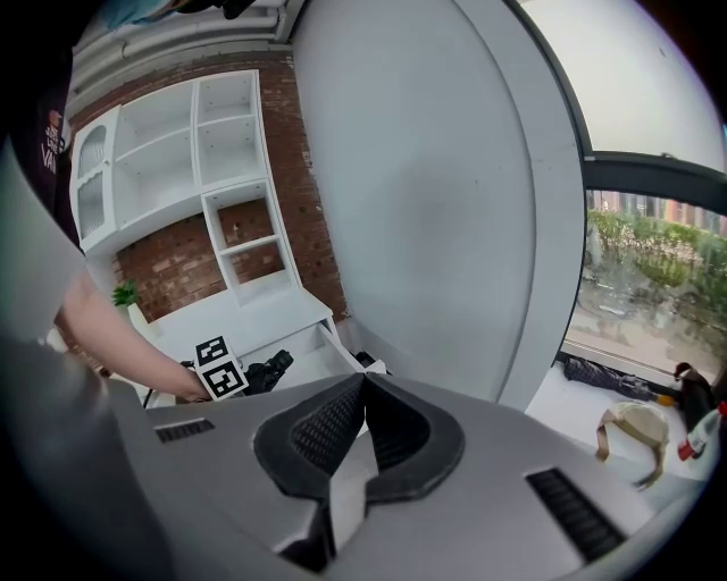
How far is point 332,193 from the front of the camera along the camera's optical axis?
0.855 m

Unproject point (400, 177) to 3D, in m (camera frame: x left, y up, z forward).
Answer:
(-0.113, 0.348, 0.478)

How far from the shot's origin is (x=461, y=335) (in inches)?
19.63

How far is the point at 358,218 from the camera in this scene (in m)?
0.748

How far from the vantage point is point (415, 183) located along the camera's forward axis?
0.445 metres

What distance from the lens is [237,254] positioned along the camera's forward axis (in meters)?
0.824

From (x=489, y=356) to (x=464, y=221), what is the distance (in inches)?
15.62

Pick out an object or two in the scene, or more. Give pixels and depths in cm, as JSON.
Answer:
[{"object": "drawer", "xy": [324, 352], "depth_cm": 50.0}, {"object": "umbrella", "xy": [273, 368], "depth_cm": 32.5}]

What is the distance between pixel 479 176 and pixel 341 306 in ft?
3.662

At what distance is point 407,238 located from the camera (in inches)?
22.01

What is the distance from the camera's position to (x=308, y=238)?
1.031m

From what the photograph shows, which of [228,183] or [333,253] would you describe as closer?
[228,183]

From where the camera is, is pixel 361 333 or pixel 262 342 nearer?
pixel 262 342

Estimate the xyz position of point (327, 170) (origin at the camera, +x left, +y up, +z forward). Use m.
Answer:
(0.198, 0.636, 0.811)

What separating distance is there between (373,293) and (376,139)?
67.0 cm

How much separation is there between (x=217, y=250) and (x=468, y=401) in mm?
817

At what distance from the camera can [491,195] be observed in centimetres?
29.7

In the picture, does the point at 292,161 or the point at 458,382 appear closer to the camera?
the point at 458,382
